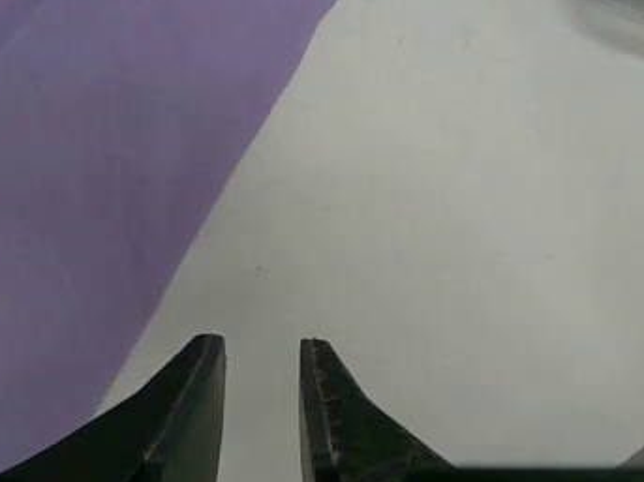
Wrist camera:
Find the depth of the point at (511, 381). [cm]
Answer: 44.0 cm
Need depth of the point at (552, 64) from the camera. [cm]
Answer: 53.0 cm
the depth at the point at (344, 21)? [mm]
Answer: 385 mm
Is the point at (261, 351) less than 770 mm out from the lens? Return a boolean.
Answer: true
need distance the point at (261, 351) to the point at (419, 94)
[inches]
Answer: 7.2 in
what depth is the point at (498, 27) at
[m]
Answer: 0.488 m
